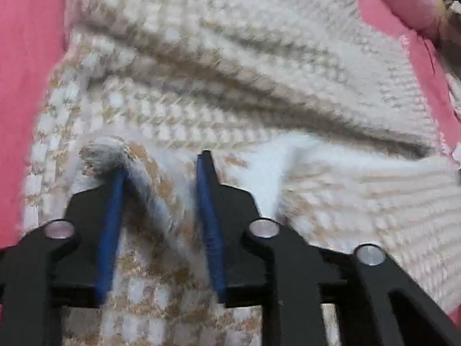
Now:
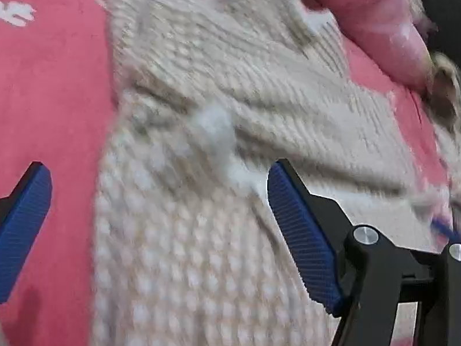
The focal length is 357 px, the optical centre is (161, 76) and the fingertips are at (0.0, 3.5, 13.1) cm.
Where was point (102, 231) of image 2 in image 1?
[30, 223]
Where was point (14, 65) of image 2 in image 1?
out of view
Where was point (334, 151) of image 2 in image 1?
[345, 102]
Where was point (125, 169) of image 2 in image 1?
[66, 134]
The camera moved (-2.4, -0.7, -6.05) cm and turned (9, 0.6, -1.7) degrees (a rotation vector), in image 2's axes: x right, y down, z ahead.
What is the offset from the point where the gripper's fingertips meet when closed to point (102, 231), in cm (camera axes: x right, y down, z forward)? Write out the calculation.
Match in image 1: (30, 223)
Lens distortion: too large to triangulate
Estimated depth ≈ 17.5 cm
Right of the camera ≈ -3.1 cm
Down from the camera ≈ 8.2 cm
From the fingertips = (right, down, depth) - fingertips = (-3.1, 8.2, 17.5) - (0.0, 3.5, 13.1) = (-3.1, 4.7, 4.4) cm
Would the fingertips close on that exact spot? no
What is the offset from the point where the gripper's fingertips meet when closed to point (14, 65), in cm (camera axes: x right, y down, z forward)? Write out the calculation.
Match in image 1: out of view, so can't triangulate
Estimated depth ≈ 22.8 cm
Right of the camera ≈ -10.0 cm
Down from the camera ≈ -0.7 cm
From the fingertips = (right, down, depth) - fingertips = (-10.0, -0.7, 22.8) - (0.0, 3.5, 13.1) = (-10.0, -4.2, 9.7) cm
Would the fingertips close on that exact spot? no
